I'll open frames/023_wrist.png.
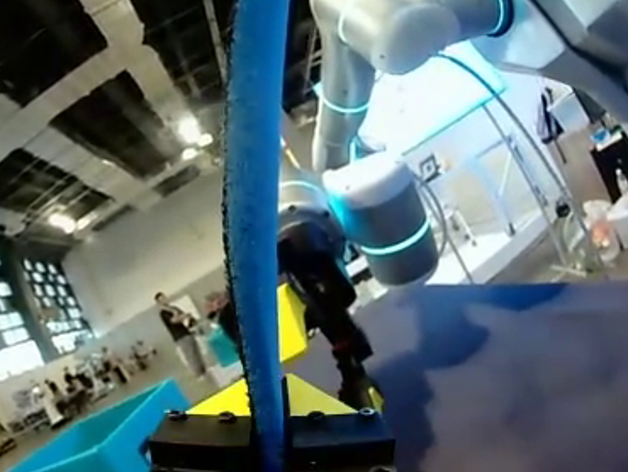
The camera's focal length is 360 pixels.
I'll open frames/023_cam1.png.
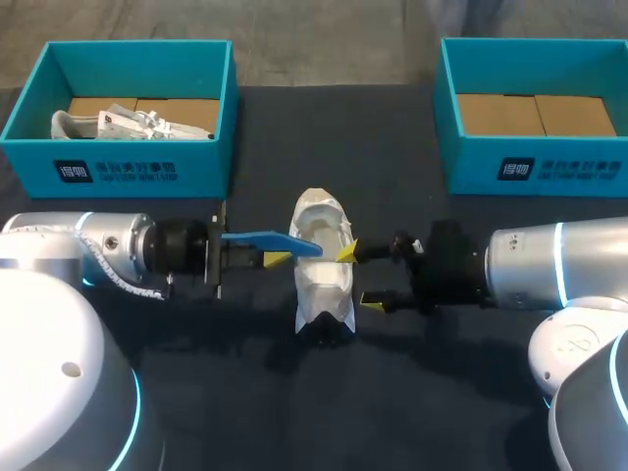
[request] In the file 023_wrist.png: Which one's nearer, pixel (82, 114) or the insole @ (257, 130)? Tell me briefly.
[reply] Out of pixel (82, 114) and the insole @ (257, 130), closest to the camera is the insole @ (257, 130).
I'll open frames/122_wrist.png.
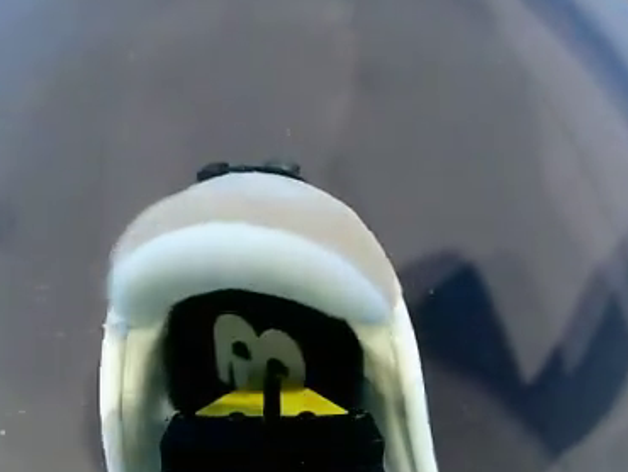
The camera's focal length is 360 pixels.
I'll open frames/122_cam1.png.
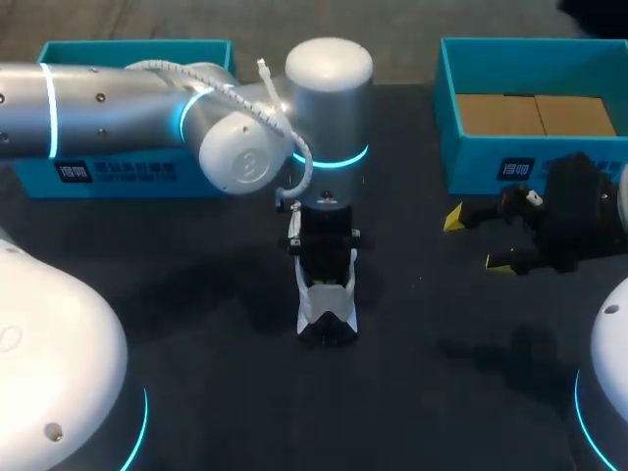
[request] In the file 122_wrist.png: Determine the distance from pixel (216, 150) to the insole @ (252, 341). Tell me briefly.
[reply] Measured in 3D, the distance from pixel (216, 150) to the insole @ (252, 341) is 0.3 ft.
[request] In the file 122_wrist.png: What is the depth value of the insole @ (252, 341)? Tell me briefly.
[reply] The insole @ (252, 341) appears at a camera distance of 0.3 ft.
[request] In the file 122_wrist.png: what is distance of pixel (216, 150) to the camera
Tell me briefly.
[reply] Pixel (216, 150) lies at roughly 0.5 ft from the camera.
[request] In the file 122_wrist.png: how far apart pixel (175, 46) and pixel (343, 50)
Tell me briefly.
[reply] The estimated distance from pixel (343, 50) to pixel (175, 46) is 0.3 ft.
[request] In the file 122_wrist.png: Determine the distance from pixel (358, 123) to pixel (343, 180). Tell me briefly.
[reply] The segment joining pixel (358, 123) and pixel (343, 180) has a length of 0.1 ft.
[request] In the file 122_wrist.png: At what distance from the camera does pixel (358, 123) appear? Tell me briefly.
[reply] Pixel (358, 123) appears at a camera distance of 0.6 ft.
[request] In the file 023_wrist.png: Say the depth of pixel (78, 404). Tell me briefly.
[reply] Pixel (78, 404) appears at a camera distance of 20.0 ft.
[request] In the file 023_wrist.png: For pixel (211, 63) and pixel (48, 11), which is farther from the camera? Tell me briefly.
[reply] Given pixel (211, 63) and pixel (48, 11), the farther one from the lens is pixel (211, 63).
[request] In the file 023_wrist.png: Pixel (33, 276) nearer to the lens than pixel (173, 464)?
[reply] no
